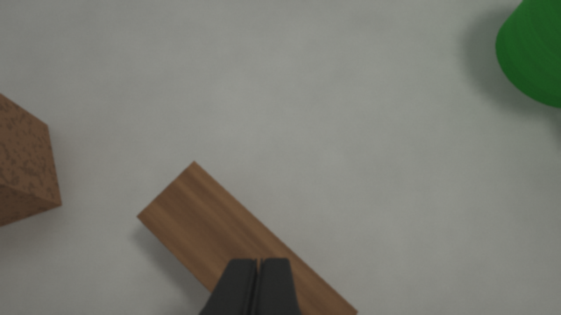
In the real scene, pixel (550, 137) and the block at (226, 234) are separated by 21.2 cm, point to point.
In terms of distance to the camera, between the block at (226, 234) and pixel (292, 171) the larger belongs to pixel (292, 171).
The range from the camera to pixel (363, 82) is 24.7 cm.
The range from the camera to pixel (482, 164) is 22.7 cm.
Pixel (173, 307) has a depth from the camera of 20.1 cm.
